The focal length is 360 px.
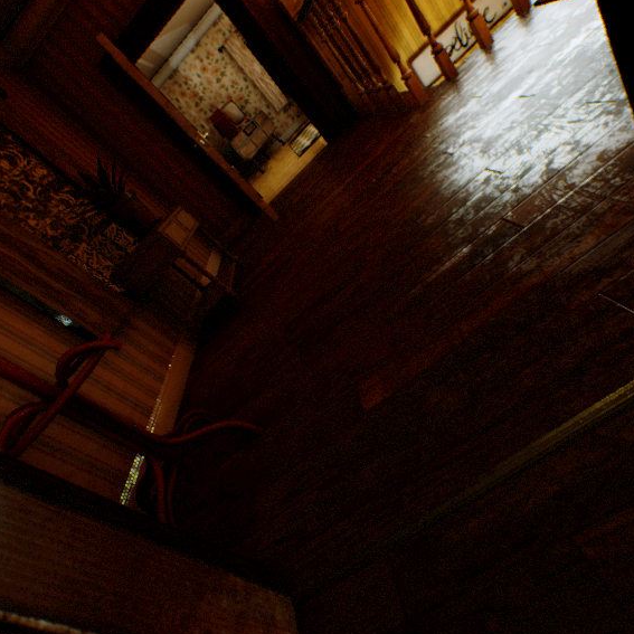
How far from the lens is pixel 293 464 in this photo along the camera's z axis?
132cm

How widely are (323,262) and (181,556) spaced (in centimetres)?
180

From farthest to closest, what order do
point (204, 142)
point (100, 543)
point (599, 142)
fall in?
1. point (204, 142)
2. point (599, 142)
3. point (100, 543)

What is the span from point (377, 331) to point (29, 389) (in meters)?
1.32

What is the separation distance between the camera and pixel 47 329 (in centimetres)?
205

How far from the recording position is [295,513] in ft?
3.82

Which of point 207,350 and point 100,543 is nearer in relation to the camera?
point 100,543

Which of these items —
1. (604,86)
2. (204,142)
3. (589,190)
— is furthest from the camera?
(204,142)

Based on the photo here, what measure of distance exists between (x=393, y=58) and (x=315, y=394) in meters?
2.88

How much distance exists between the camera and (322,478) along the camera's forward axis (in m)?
1.18

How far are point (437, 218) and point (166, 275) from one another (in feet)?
8.95

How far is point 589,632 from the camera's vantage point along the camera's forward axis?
59cm

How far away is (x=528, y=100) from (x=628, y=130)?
79cm

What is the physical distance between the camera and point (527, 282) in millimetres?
1109

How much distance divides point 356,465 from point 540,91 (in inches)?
79.8

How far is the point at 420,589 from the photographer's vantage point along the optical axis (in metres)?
0.79

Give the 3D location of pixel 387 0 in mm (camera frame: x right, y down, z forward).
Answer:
(825, -3720, 4118)

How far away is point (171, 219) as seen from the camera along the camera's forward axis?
2.84 m

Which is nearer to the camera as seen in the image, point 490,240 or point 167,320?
point 490,240

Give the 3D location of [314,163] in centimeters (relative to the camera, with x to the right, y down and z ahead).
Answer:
(-3, -206, 474)

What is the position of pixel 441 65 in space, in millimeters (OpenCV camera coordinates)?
(1005, -2043, 2859)

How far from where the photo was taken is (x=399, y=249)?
1.77 m

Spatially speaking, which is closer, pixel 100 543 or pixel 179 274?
pixel 100 543
